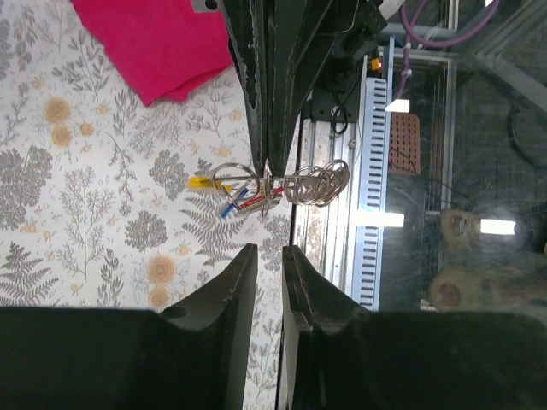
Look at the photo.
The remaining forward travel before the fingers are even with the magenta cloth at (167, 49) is 40.3 centimetres.
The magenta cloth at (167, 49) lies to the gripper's left.
